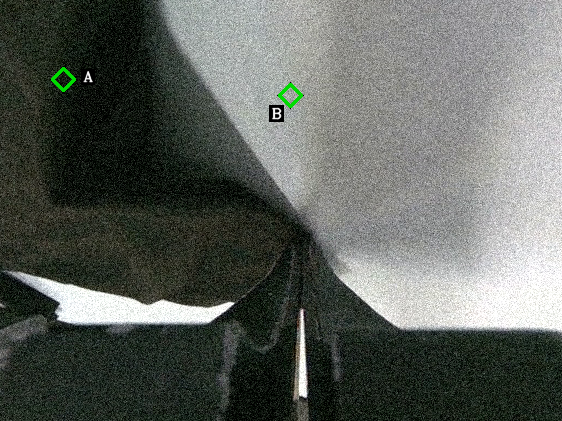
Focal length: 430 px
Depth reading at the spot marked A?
around 11.0 centimeters
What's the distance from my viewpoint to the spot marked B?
around 10.3 centimeters
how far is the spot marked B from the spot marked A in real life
around 5.8 centimeters
